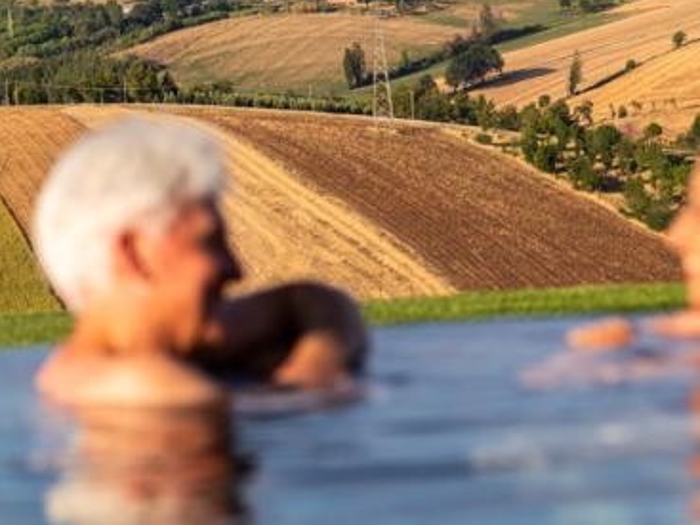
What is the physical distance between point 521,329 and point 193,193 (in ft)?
12.3

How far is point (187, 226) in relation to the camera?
5.48 meters

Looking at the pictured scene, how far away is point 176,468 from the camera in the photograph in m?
5.42

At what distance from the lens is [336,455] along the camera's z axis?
549 cm

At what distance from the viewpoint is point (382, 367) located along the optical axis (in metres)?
7.15

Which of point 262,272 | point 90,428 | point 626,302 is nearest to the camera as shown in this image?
point 90,428

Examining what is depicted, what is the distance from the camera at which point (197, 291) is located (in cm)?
568

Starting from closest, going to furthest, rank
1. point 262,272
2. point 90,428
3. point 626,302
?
point 90,428, point 626,302, point 262,272

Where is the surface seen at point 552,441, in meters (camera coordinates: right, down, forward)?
(0.56, 0.50, 5.55)

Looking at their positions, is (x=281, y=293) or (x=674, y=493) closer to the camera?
(x=674, y=493)

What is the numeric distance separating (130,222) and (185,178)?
0.19 metres

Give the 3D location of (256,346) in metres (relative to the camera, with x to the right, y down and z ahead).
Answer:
(-0.28, 0.25, 6.10)

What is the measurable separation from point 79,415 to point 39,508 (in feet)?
2.61

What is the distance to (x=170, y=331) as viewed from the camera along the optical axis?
5.85 metres

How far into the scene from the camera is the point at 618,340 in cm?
729

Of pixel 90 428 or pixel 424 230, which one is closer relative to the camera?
pixel 90 428

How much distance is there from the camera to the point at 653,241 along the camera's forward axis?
78.6m

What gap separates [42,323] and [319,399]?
313 inches

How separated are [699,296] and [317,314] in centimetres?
120

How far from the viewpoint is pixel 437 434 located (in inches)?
228

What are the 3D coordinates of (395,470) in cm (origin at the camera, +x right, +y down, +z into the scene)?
(12, 55, 534)

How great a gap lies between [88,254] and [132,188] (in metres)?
0.23

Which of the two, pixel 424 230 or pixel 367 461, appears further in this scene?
pixel 424 230
